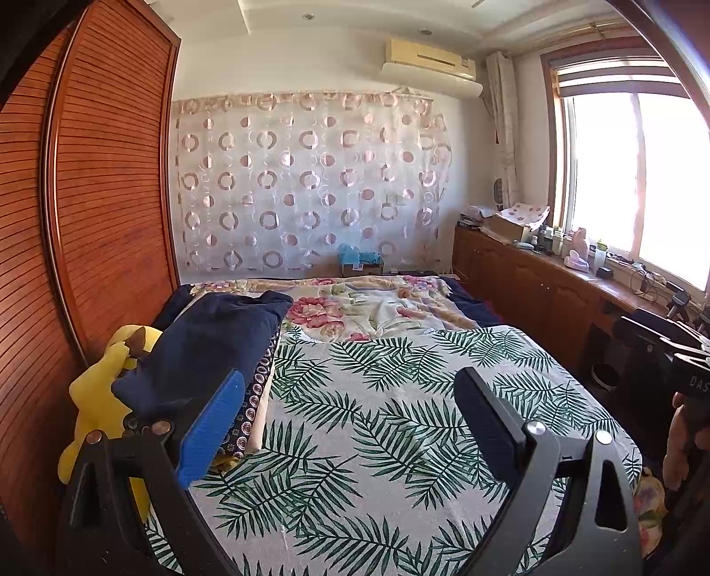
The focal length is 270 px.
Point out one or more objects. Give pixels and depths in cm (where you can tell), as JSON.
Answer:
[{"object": "fern-print cloth", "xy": [391, 421], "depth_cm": 33.4}, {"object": "yellow plush toy", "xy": [98, 399]}, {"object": "floral blanket", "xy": [368, 306], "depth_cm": 124.1}, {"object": "wooden cabinet", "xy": [533, 288], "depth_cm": 141.8}, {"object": "wooden wardrobe", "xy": [89, 222]}]

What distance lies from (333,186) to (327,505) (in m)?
2.03

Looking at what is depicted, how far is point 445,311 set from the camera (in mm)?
1208

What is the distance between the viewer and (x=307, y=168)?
73.54 inches

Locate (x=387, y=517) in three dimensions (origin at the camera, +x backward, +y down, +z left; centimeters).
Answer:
(-20.9, 22.1, -3.9)

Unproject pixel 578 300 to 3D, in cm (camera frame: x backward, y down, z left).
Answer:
(-107.8, 1.0, -122.9)

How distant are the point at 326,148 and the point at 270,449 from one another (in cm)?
201.8

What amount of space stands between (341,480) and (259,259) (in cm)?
201.4

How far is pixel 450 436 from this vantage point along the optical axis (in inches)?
12.02

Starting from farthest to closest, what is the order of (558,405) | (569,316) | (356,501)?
(569,316) → (558,405) → (356,501)

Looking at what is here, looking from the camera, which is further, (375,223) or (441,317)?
(375,223)

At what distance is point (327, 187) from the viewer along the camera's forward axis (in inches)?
76.79

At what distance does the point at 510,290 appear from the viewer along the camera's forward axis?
1627mm

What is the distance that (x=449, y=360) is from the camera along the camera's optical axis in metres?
0.45

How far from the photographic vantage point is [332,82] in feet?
5.29

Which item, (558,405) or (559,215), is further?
(559,215)

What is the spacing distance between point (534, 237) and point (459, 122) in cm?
116.8

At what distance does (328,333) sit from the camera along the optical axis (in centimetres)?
100.5
